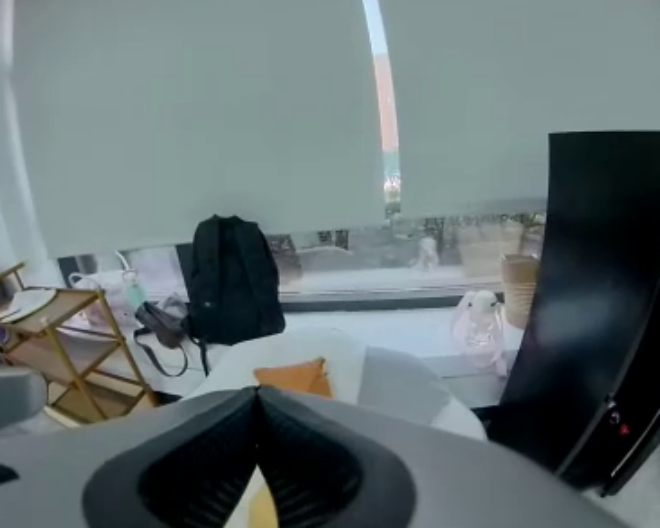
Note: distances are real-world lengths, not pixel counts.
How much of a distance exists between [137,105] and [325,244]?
0.97 m

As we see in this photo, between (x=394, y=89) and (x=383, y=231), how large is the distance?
58.8cm

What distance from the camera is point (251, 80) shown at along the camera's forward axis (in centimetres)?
77.1

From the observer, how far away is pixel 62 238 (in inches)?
37.49

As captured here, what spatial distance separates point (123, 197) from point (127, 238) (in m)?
0.19

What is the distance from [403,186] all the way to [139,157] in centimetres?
98.3

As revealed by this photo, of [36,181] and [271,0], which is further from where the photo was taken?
[36,181]

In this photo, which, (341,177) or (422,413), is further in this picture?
(341,177)

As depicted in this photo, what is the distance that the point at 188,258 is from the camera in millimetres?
1024

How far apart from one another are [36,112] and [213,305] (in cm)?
131.6

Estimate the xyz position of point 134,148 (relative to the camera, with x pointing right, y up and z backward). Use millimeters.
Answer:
(-745, 460, -830)

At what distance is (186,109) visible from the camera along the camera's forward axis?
79.2 cm

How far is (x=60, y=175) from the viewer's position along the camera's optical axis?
0.84 metres

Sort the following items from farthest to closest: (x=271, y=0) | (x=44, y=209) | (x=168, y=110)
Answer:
(x=44, y=209) → (x=168, y=110) → (x=271, y=0)

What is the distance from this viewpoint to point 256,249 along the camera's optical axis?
35.81 inches

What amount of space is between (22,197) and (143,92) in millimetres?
925

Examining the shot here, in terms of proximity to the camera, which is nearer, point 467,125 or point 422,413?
point 422,413

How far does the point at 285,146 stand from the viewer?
861mm

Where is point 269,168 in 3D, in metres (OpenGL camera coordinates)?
(-0.199, 0.331, -0.887)

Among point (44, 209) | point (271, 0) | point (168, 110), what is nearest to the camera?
point (271, 0)

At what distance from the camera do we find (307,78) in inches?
30.69

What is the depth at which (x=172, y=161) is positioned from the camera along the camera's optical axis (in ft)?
2.81

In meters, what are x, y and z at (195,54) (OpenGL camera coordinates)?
(-0.431, 0.741, -0.722)
